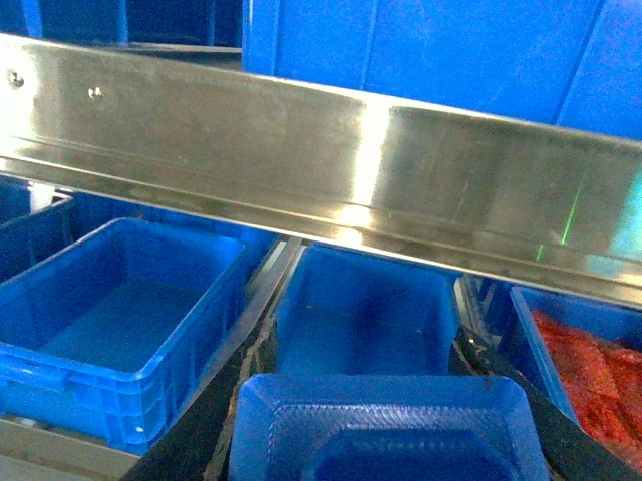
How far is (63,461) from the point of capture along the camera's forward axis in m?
0.598

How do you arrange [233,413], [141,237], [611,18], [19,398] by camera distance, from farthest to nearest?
1. [141,237]
2. [19,398]
3. [611,18]
4. [233,413]

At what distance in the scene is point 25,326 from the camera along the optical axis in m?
0.687

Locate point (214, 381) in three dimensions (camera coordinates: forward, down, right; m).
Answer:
(0.078, 0.025, -0.022)

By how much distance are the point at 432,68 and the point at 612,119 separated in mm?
121

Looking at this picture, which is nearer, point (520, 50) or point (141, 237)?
point (520, 50)

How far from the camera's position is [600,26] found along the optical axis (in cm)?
23.7

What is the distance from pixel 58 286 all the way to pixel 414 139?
761mm

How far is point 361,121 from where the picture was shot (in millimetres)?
236

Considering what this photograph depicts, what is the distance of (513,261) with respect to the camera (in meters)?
0.274

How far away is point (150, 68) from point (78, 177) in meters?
0.109

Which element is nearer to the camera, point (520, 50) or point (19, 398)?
point (520, 50)

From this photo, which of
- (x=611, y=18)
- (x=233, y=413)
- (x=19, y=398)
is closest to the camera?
(x=233, y=413)

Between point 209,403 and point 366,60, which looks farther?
point 366,60

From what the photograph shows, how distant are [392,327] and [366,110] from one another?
745mm

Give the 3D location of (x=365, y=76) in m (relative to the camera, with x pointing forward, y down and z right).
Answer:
(0.266, -0.115, 0.024)

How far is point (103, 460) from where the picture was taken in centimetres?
58.0

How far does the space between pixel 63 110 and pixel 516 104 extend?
30.3 centimetres

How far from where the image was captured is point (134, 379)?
510 mm

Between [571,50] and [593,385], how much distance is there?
70.7 cm

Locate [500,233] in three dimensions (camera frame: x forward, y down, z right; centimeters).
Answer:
(26.1, -1.1, 11.1)

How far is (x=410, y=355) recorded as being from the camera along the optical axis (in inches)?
33.77

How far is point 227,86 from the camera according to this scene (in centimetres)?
24.1
